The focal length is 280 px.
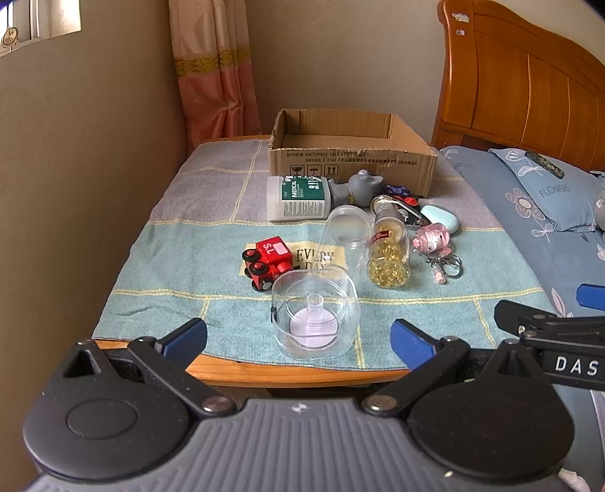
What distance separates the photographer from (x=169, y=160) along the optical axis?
78.2 cm

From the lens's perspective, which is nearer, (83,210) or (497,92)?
(83,210)

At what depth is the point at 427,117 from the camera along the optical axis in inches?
39.21

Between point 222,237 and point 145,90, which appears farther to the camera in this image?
point 145,90

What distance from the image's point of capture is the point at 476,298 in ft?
0.909

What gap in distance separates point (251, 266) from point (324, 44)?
0.994 m

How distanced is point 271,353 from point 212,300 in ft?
0.290

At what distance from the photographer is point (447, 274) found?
0.306 m

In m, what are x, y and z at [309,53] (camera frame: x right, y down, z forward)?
(0.040, -0.768, 0.880)

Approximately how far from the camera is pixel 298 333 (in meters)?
0.255

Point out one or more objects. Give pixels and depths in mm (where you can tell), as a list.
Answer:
- clear jar (315,316)
- empty box (351,151): 370 mm

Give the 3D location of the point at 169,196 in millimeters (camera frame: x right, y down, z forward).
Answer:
(-214, -96, 426)

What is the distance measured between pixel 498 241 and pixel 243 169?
0.447 m

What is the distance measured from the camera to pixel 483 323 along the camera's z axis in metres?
0.251

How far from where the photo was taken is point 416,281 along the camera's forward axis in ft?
0.984

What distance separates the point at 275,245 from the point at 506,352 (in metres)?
0.256

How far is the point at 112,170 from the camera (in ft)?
1.757

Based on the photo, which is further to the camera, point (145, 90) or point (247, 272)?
point (145, 90)
